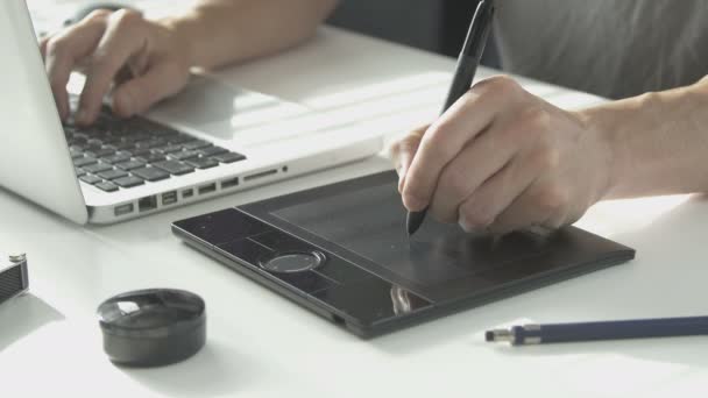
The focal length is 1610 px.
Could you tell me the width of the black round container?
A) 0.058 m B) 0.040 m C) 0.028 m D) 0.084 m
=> A
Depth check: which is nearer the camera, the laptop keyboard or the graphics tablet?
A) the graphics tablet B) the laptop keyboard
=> A
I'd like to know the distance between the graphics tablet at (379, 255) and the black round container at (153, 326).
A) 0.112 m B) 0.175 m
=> B
